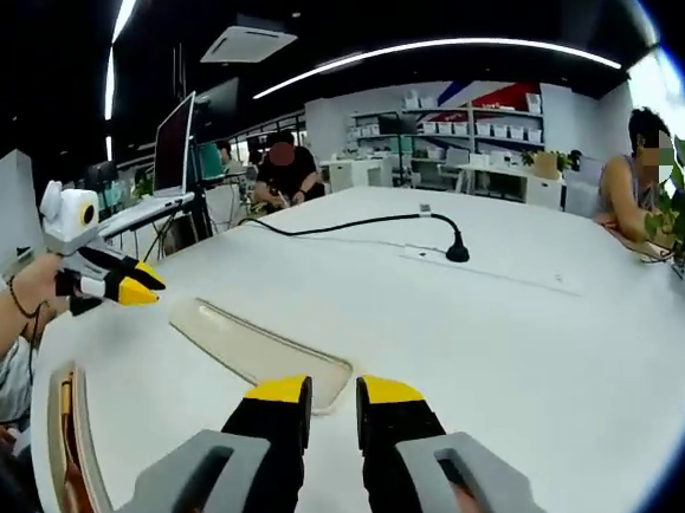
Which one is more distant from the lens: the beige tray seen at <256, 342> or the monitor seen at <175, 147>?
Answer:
The monitor.
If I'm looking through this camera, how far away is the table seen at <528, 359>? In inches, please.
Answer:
About 6.2 inches.
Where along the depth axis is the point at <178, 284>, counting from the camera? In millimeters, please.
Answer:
About 336 millimeters.
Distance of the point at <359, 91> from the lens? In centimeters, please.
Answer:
About 437.9 centimeters.
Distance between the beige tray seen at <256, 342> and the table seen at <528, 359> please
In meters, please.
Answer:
About 0.249 meters.
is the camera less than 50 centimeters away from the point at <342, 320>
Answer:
Yes.
